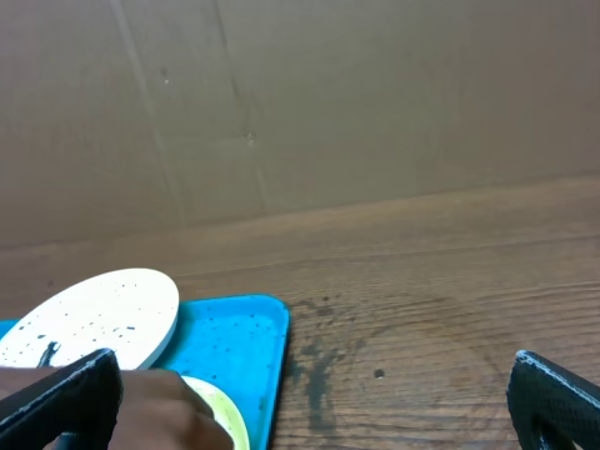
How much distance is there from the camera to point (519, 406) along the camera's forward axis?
8.9cm

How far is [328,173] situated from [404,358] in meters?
0.342

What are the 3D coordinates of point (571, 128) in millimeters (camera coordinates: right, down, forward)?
(371, -132, 537)

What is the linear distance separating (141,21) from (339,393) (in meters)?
0.535

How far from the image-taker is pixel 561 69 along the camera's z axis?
0.508 metres

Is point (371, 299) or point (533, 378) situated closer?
point (533, 378)

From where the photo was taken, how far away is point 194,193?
25.88 inches

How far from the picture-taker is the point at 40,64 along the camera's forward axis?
0.600 metres

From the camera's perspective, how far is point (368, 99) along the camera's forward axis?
55.9cm

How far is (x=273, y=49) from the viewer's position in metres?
0.549

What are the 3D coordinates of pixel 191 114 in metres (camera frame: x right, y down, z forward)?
(-0.159, -0.163, 0.602)

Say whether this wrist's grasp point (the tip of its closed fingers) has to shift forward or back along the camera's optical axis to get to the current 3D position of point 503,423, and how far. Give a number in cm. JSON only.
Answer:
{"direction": "forward", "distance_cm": 16.7}

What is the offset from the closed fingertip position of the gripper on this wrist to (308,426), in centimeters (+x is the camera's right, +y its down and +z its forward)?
(0.3, 11.1, 19.6)

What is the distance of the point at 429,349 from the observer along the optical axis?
332mm

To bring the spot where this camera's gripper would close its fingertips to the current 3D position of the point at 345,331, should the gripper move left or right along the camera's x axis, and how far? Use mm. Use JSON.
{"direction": "right", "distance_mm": 40}

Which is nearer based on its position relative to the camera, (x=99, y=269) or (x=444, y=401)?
(x=444, y=401)

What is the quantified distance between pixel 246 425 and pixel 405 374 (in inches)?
4.98

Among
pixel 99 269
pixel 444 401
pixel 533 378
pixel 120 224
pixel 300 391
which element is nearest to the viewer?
pixel 533 378

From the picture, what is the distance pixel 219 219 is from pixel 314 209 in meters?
0.159

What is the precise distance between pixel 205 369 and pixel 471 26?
50.4 cm

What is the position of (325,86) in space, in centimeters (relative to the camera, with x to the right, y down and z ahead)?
(3.6, -19.1, 56.0)

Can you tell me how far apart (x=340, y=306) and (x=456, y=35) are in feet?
1.235

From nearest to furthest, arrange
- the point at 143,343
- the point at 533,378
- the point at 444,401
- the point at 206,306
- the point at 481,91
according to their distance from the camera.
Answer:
the point at 533,378 → the point at 444,401 → the point at 143,343 → the point at 206,306 → the point at 481,91

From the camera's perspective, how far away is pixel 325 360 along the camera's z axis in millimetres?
346

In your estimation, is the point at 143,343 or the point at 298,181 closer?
the point at 143,343

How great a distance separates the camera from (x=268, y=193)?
640 mm

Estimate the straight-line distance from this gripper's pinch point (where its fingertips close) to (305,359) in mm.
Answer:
271
